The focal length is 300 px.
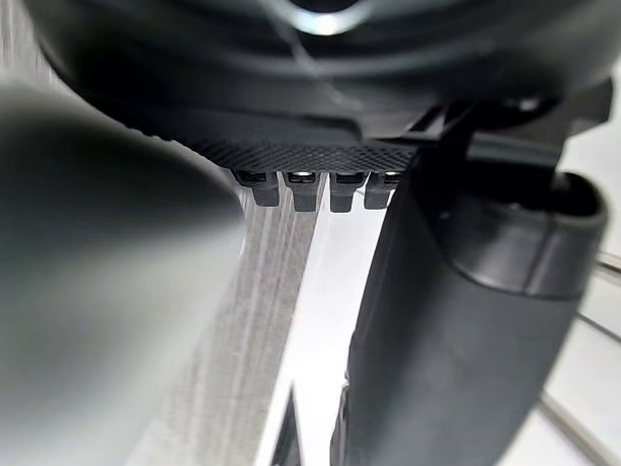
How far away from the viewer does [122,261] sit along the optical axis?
87 mm

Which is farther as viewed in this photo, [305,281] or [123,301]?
[305,281]

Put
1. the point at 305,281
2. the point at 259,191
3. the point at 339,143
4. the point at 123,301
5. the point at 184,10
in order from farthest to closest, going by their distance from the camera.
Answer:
the point at 305,281 → the point at 259,191 → the point at 123,301 → the point at 339,143 → the point at 184,10

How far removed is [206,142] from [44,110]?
2.11 inches

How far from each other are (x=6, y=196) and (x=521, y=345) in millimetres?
140

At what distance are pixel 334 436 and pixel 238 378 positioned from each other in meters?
0.852

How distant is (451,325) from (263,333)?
792 millimetres

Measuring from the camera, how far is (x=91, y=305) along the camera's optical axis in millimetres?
81

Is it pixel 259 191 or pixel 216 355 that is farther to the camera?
pixel 216 355

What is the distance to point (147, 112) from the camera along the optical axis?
57 mm

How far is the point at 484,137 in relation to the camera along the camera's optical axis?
46 millimetres

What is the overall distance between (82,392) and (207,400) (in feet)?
2.978

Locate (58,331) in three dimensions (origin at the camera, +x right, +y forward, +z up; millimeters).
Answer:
(-60, 74, -24)

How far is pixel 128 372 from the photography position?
97 millimetres

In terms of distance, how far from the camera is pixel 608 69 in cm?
4.3

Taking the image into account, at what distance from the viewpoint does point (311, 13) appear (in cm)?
4.1

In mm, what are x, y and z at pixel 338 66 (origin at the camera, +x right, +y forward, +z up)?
(4, 45, 24)

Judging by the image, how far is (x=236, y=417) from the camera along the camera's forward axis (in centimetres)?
89.3

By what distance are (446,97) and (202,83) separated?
38mm

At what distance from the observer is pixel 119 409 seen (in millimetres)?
107

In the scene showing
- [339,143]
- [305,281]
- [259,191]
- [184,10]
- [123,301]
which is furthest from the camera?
[305,281]

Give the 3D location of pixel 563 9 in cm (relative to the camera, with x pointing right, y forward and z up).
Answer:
(3.1, 3.6, 2.7)

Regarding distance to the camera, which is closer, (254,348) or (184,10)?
(184,10)
